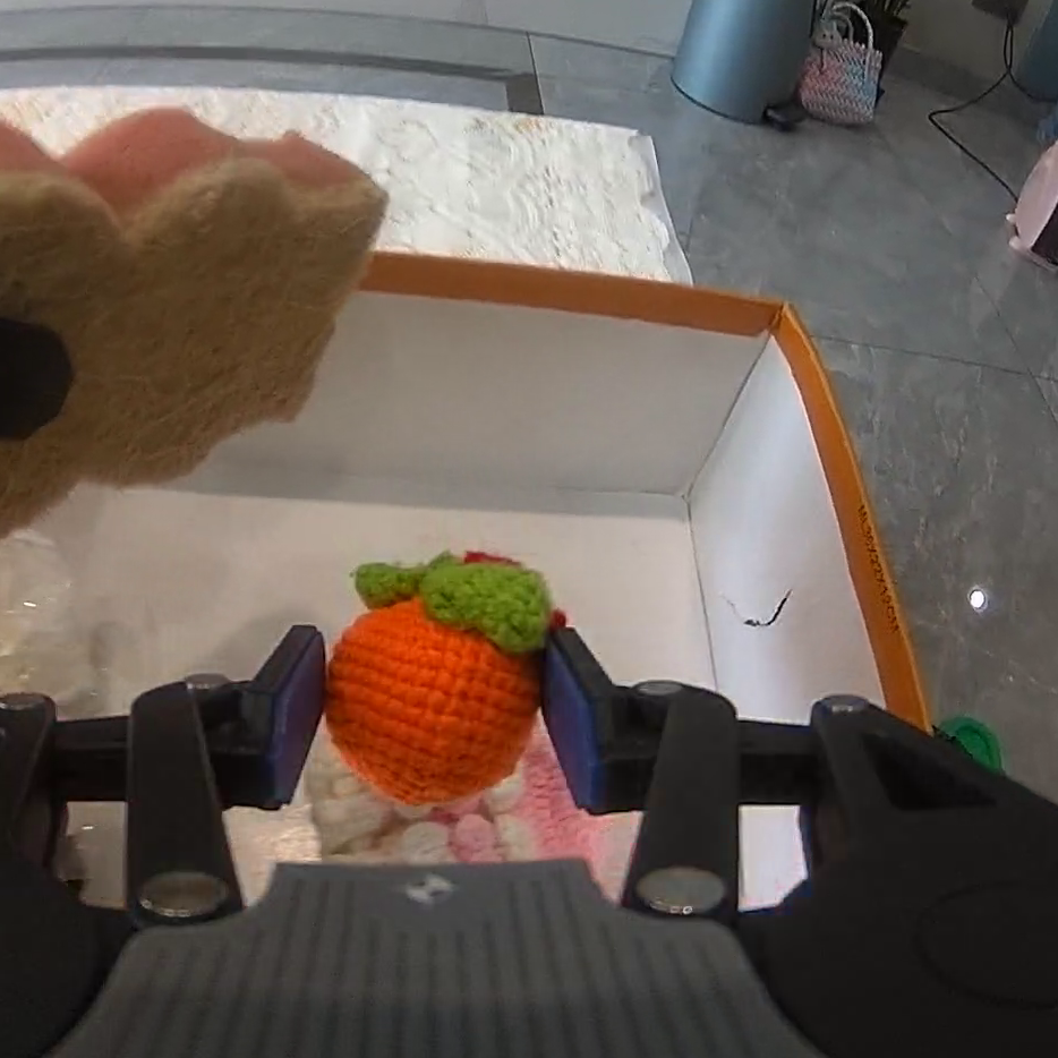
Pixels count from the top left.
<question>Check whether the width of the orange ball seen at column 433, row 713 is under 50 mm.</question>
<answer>yes</answer>
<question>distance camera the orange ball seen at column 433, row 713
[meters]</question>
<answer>It's 0.118 m away.</answer>
